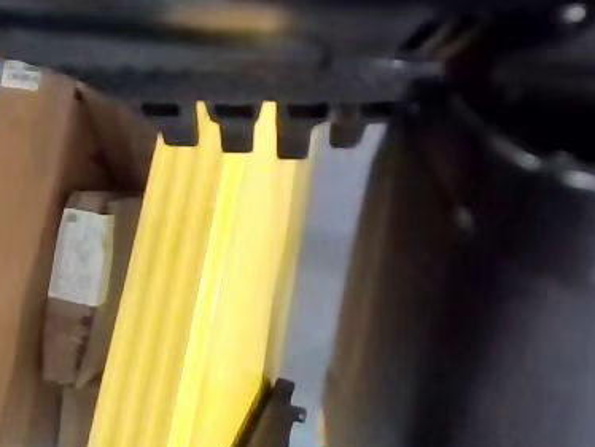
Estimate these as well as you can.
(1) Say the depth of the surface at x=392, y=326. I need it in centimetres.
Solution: I'd say 5.9 cm.
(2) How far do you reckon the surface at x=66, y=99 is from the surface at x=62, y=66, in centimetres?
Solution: Around 47.6 cm, point to point.
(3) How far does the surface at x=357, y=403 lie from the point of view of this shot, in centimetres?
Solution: 6.7 cm or so.
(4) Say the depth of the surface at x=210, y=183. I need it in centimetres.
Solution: The depth is 26.1 cm.
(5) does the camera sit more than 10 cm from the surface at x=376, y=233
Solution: No
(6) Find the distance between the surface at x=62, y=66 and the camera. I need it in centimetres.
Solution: Maybe 5.7 cm.
